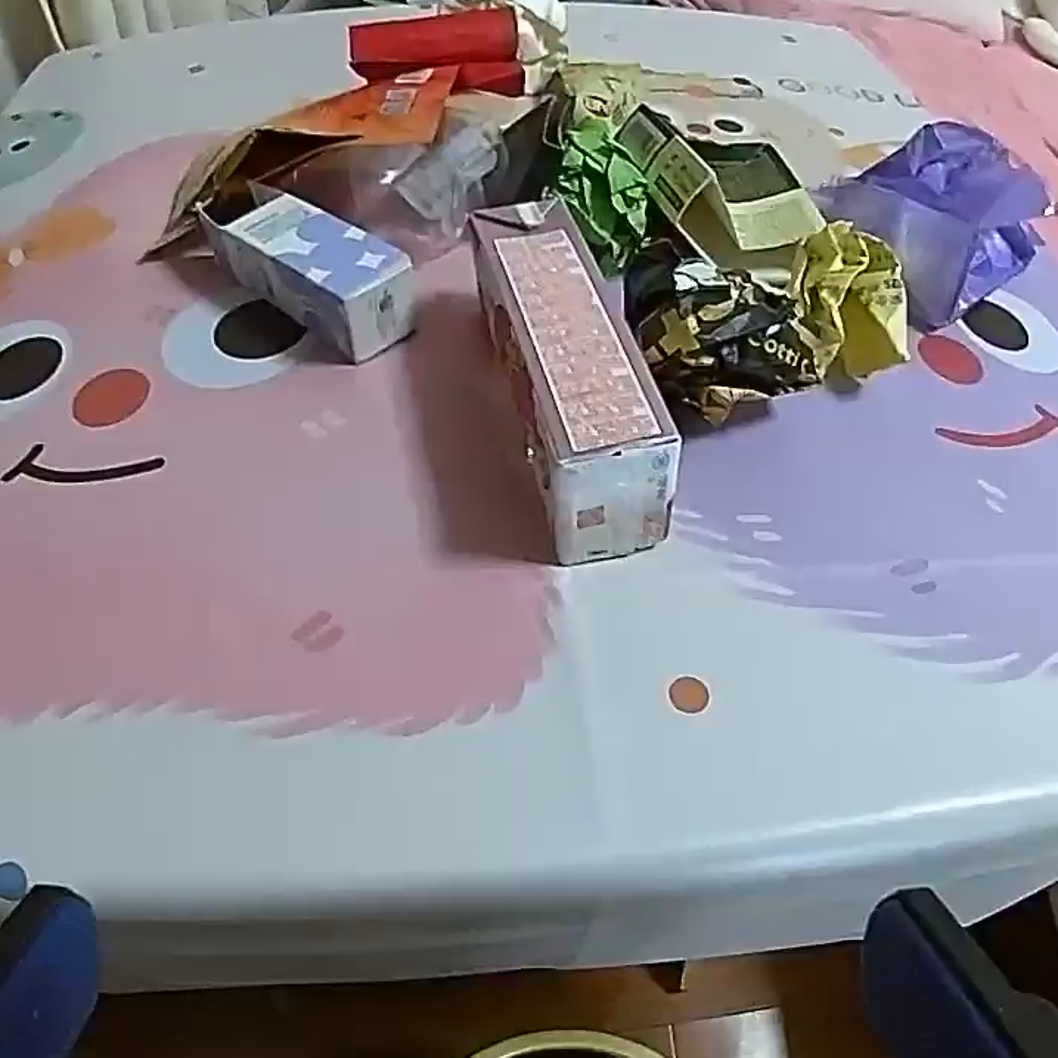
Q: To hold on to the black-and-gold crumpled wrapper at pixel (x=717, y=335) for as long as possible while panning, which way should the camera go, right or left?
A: right
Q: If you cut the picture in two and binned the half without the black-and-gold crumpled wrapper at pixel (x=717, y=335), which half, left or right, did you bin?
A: left
